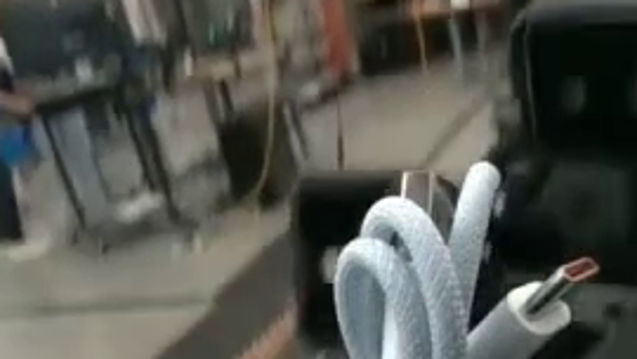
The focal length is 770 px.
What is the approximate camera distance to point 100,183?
4.948 m

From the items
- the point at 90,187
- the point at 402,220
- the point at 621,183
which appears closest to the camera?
the point at 402,220

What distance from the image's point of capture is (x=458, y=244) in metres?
0.106

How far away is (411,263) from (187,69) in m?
5.122

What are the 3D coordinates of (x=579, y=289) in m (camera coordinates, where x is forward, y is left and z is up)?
(0.205, -0.071, -0.030)

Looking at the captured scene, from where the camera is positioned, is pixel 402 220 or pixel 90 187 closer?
pixel 402 220

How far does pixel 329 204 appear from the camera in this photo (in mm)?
246

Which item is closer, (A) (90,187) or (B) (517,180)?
(B) (517,180)

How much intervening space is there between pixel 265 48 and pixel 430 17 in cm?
124.1

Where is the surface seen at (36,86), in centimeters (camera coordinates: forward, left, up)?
(471.2, 167.9, 54.2)

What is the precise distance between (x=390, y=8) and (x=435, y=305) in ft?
18.443

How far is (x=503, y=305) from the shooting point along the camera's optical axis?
11.0 cm

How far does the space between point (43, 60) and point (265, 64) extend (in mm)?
1361

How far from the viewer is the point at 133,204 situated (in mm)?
4994

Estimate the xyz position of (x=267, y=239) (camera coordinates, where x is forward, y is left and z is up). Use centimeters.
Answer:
(417.2, 27.4, -33.4)

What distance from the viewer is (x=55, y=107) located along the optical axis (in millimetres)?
4749

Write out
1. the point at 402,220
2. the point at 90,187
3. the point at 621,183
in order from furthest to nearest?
the point at 90,187 → the point at 621,183 → the point at 402,220

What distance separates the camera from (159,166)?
5035 millimetres

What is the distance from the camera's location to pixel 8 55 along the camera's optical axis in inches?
182.23

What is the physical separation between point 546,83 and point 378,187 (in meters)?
0.058

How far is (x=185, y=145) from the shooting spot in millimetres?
5186
